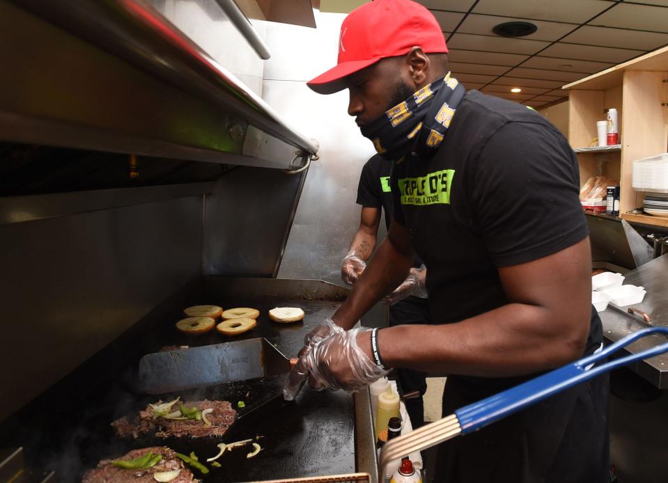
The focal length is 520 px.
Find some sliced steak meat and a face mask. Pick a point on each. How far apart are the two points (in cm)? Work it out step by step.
Sliced steak meat: pixel (178, 426), depth ~ 100.7 cm
Face mask: pixel (416, 121), depth ~ 85.5 cm
Offset across the image ~ 71.2 cm
Depth offset = 100.7 - 85.5 = 15.2 cm
Distance = sqrt(offset across the image**2 + depth offset**2) = sqrt(71.2**2 + 15.2**2) = 72.8 cm
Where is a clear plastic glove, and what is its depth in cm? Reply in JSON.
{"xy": [334, 365], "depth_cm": 87.4}
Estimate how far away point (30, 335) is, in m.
0.98
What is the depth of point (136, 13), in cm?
45.4
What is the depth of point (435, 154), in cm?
87.4
